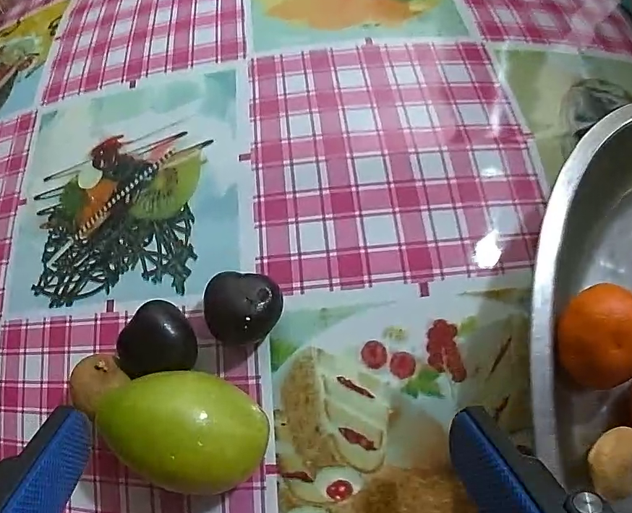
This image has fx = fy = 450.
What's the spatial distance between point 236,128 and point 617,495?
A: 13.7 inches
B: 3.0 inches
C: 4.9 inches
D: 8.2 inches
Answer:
D
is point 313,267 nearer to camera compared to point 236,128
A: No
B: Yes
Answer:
B
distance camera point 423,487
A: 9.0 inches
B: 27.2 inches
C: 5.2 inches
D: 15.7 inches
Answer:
C
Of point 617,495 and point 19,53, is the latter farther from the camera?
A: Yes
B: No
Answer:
A
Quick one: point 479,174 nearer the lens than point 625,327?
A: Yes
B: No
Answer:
B
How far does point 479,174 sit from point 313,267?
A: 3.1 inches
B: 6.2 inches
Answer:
A
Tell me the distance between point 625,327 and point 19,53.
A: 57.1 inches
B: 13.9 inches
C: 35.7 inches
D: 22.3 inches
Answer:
B
